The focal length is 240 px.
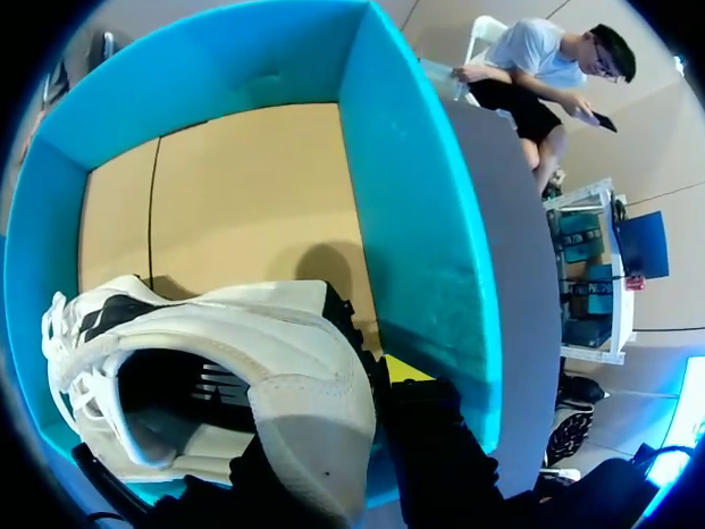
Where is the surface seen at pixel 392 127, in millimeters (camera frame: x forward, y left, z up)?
(121, -22, 79)

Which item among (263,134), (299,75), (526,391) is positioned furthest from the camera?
(526,391)

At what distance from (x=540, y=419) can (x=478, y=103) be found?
1.13 meters

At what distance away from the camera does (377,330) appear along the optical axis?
20.7 centimetres

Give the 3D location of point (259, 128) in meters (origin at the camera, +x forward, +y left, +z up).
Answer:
(0.203, 0.096, 0.138)

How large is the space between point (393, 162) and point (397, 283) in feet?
0.25

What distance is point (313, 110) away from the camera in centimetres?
21.7

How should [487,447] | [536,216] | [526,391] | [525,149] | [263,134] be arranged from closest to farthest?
1. [487,447]
2. [263,134]
3. [526,391]
4. [536,216]
5. [525,149]

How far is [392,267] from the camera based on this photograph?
158mm

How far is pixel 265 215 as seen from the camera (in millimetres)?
198

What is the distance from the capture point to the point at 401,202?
0.13 metres

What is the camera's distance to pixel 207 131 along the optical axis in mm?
191

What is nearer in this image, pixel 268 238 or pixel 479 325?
pixel 479 325

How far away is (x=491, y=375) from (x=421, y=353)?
0.195 feet

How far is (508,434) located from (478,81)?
3.971 ft

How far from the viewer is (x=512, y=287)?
0.841ft

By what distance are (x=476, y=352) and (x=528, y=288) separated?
26.2cm

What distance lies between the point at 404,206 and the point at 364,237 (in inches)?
3.13

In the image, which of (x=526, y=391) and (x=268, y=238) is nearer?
(x=268, y=238)

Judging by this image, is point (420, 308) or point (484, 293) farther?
point (420, 308)

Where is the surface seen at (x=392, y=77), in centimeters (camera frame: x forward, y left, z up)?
(10.6, -2.1, 10.8)

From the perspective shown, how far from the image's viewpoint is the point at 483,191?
263 millimetres

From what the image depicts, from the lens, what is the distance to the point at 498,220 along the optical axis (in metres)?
0.26
